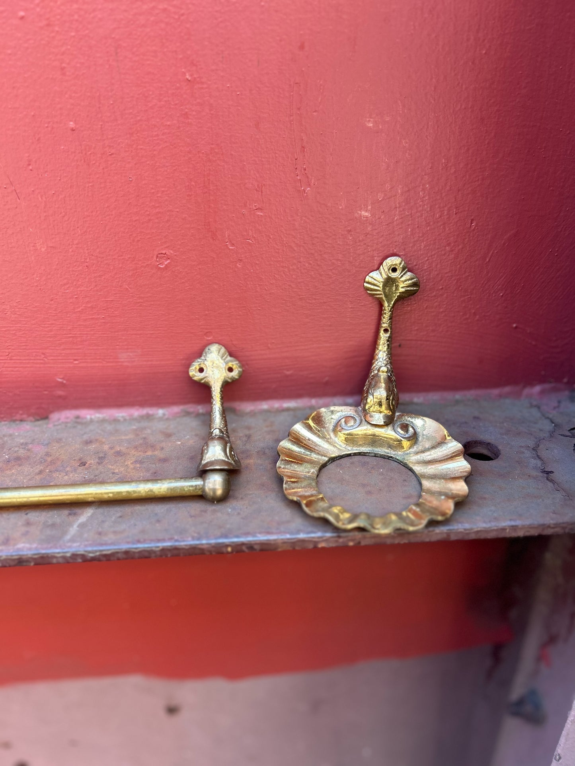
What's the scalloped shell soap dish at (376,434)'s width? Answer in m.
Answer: It's about 0.101 m across.
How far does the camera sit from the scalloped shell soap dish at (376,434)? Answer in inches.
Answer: Roughly 15.5 in from the viewpoint.
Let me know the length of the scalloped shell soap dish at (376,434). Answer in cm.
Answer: It comes to about 16.5 cm.
